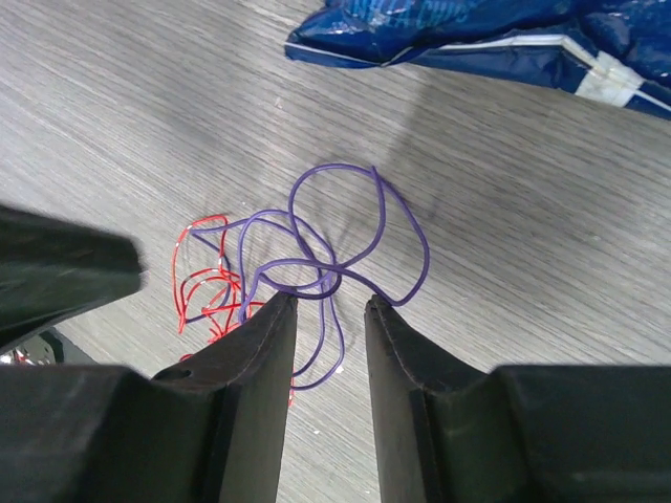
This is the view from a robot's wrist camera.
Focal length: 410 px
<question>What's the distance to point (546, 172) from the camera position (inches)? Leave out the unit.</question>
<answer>4.8</answer>
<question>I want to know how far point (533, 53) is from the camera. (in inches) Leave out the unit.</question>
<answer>3.9</answer>
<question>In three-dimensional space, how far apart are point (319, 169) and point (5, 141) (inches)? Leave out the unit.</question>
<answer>9.7</answer>
